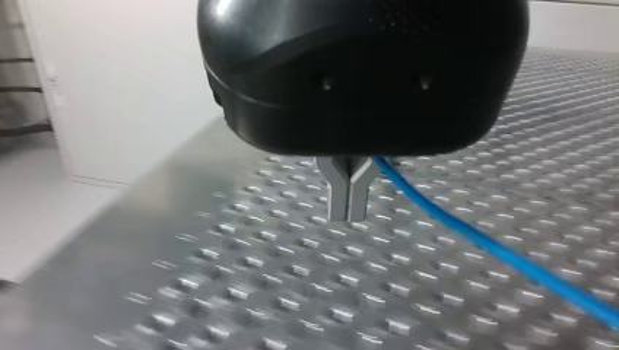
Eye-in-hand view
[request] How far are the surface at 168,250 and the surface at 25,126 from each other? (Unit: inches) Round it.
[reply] Somewhere around 75 inches.
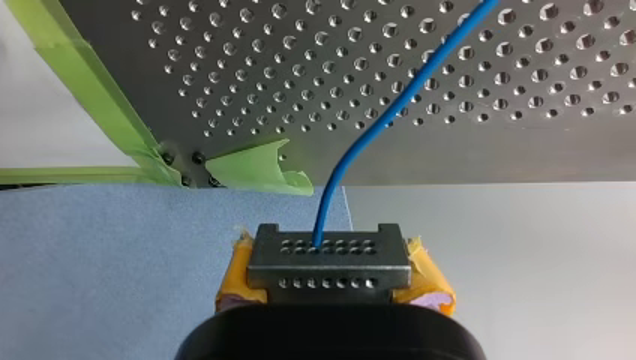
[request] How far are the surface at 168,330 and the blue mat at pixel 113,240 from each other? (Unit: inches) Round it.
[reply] Somewhere around 6 inches.
